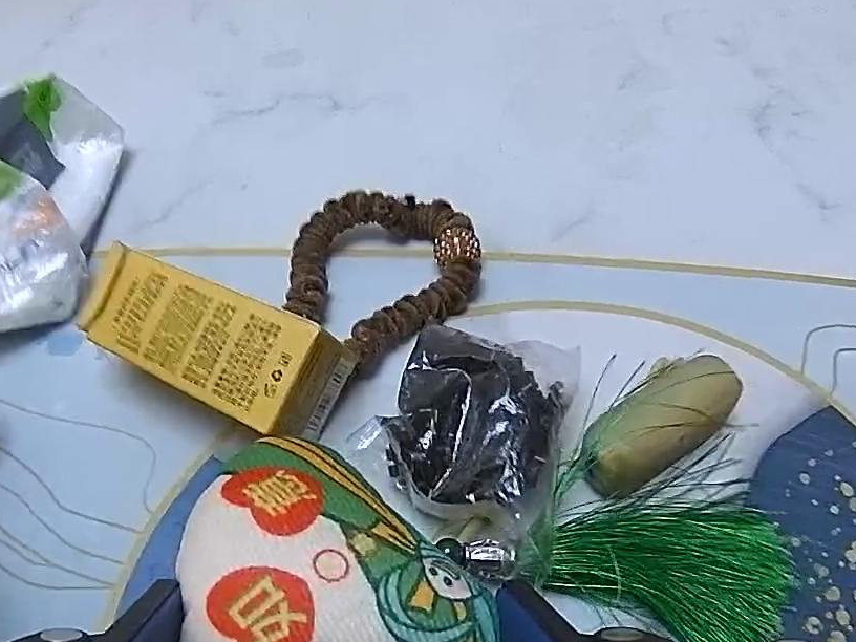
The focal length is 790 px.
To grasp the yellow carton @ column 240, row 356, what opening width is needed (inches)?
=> roughly 1.2 inches
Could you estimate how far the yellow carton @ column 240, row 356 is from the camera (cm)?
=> 20.4 centimetres.
